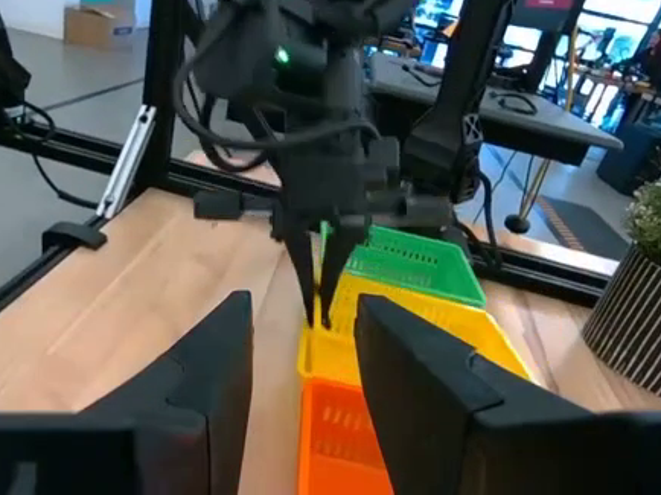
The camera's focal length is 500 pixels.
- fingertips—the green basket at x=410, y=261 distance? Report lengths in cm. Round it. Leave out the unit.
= 44
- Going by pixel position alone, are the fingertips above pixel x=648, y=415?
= yes
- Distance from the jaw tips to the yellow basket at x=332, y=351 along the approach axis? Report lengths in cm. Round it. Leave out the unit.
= 25
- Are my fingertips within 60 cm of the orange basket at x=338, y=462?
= yes
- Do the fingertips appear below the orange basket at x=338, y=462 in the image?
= no
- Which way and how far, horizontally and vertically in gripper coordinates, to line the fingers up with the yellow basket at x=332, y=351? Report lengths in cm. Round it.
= right: 4, down: 19
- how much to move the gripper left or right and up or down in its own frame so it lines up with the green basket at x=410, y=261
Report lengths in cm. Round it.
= right: 14, down: 16
